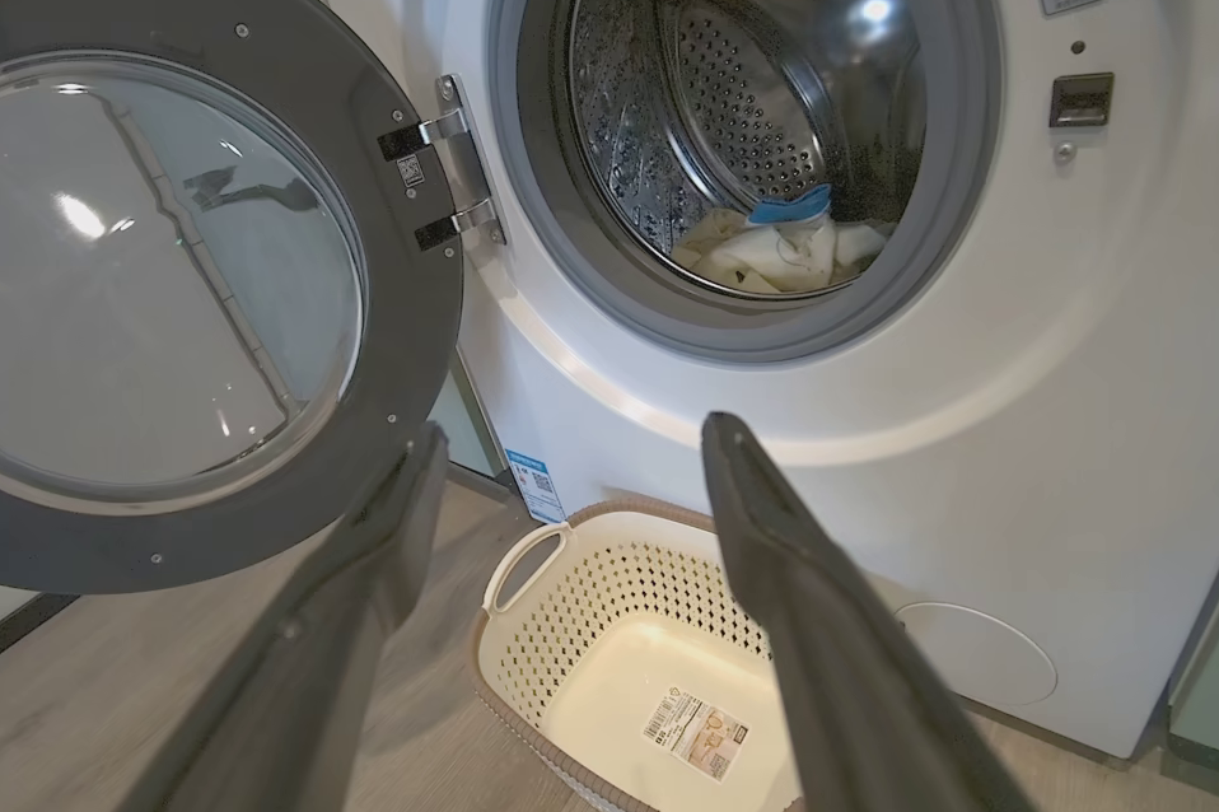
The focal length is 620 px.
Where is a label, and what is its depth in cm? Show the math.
Position in the image: (695, 731)
Edge pixels: (656, 708), (737, 756)
Apparent span = sqrt((737 - 656)^2 + (756 - 708)^2) = 94 px
True span: about 7.8 cm
Depth = focal length * true span / apparent span = 620 * 7.8 / 94 = 51.4 cm
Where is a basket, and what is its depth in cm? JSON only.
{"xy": [621, 652], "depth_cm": 62.1}
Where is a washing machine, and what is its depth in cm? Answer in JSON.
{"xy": [163, 190], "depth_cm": 40.1}
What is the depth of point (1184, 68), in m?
0.218
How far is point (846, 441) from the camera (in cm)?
42.8
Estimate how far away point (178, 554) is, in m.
0.461
